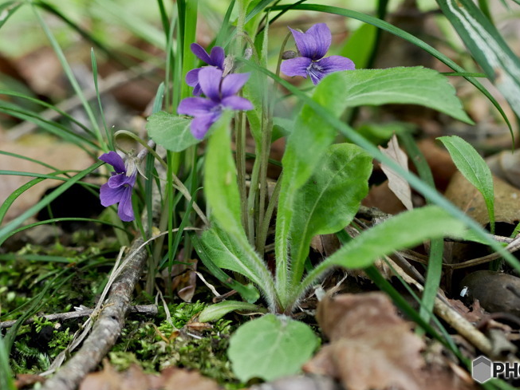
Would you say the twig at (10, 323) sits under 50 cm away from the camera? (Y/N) Y
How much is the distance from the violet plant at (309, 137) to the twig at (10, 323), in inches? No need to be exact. 4 in
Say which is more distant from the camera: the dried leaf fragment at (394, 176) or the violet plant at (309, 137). the dried leaf fragment
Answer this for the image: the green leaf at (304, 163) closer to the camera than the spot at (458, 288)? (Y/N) Y
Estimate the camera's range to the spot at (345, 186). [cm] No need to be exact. 21 cm
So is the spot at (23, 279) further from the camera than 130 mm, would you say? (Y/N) Y
